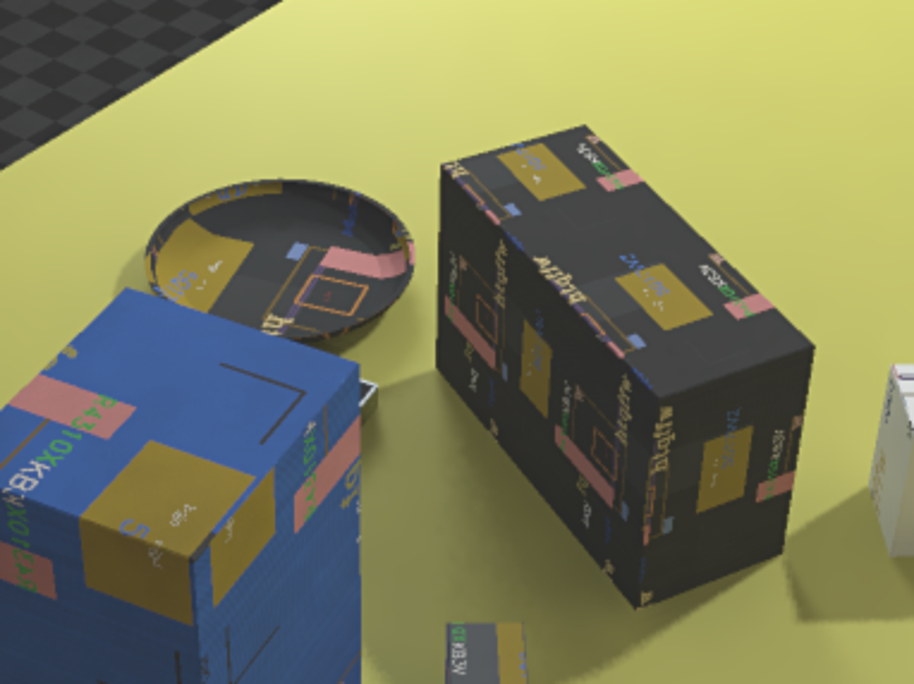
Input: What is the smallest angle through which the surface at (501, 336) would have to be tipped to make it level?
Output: ~90 degrees
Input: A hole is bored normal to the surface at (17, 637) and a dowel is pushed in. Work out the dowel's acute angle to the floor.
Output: ~0 degrees
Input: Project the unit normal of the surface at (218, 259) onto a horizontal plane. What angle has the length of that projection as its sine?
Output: ~0 degrees
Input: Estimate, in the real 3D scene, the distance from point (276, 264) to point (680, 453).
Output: ~35.2 centimeters
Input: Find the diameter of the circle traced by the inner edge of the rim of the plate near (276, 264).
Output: ~14.9 centimeters
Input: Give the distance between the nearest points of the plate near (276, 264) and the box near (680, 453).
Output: ~4.0 centimeters
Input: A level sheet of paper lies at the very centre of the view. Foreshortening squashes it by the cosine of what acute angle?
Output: ~51 degrees
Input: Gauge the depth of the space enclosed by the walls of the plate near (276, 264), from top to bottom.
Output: ~1.5 centimeters
